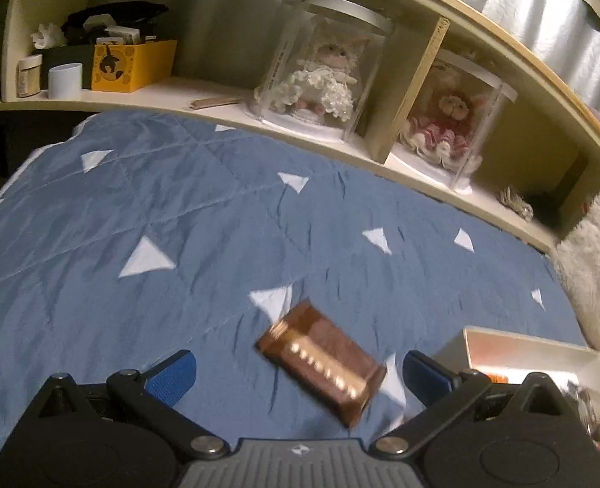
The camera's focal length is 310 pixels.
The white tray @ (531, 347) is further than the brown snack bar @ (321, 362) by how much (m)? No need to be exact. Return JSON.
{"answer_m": 0.05}

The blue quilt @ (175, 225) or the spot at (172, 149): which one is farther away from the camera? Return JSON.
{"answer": "spot at (172, 149)"}

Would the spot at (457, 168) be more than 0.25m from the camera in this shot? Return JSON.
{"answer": true}

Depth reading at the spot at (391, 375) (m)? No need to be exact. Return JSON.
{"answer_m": 0.22}

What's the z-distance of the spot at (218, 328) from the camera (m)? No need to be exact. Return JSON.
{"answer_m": 0.19}

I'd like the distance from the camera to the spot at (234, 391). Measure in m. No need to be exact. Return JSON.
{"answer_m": 0.17}

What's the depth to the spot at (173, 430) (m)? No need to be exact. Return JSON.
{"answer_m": 0.06}

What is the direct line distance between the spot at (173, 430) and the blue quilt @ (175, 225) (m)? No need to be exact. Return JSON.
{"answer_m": 0.20}

